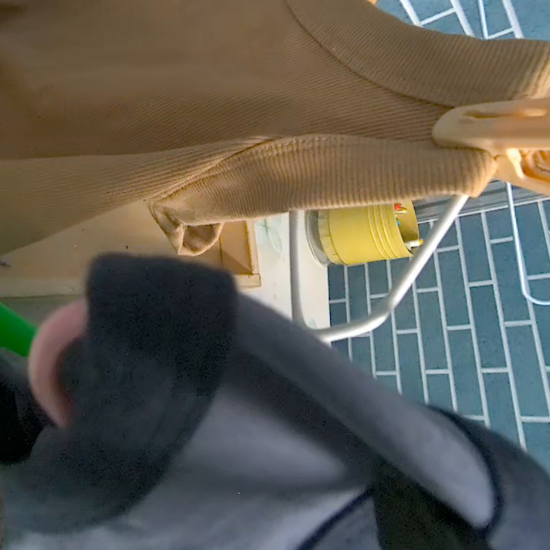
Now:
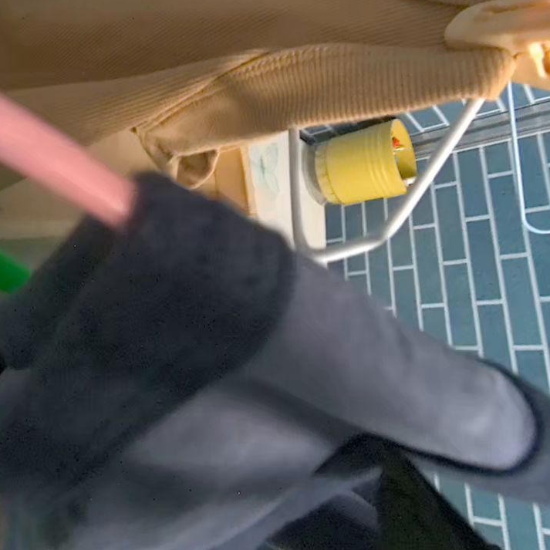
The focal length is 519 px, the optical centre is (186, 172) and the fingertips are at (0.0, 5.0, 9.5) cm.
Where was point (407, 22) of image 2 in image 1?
[399, 117]
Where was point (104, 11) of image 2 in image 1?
[119, 88]
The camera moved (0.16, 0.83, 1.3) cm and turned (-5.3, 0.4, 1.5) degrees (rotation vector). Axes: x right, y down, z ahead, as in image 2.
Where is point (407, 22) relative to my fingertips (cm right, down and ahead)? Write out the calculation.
Same point in image 1: (399, 117)
Lens distortion: small, but non-square pixels can throw off triangulation
Depth ≈ 16.1 cm
Right of the camera ≈ 6.9 cm
Down from the camera ≈ -4.4 cm
From the fingertips = (right, down, depth) − fingertips = (6.9, -4.4, 16.1) − (0.0, 5.0, 9.5) = (6.9, -9.4, 6.6) cm
Between the fingers? no
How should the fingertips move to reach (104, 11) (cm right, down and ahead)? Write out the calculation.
Same point in image 1: (119, 88)
Lens distortion: small, but non-square pixels can throw off triangulation
Depth ≈ 25.6 cm
Right of the camera ≈ -4.1 cm
Down from the camera ≈ -7.4 cm
From the fingertips = (right, down, depth) − fingertips = (-4.1, -7.4, 25.6) − (0.0, 5.0, 9.5) = (-4.1, -12.4, 16.1) cm
Between the fingers? no
